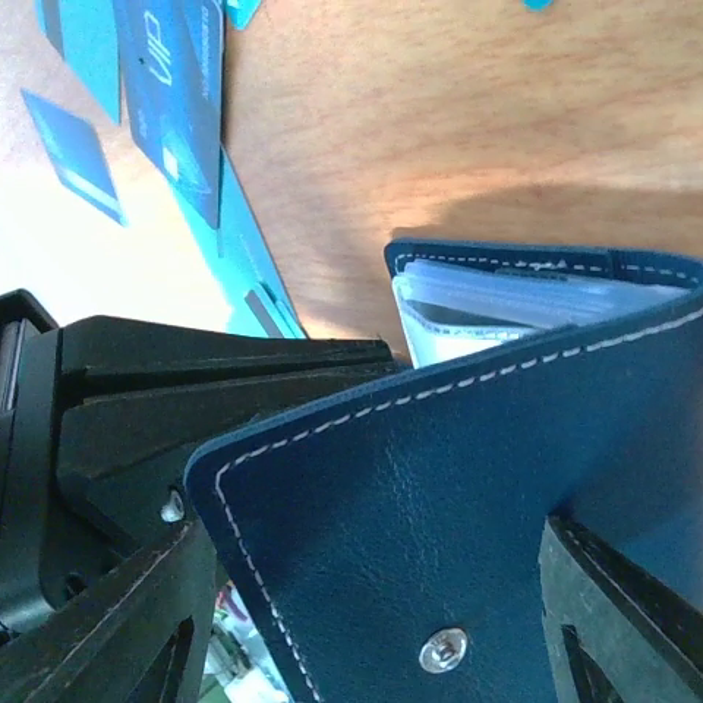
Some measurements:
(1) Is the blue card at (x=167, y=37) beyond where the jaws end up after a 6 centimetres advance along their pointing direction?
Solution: yes
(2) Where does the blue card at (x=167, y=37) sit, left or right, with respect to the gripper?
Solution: left
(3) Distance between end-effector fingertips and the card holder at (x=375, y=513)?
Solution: 17 millimetres
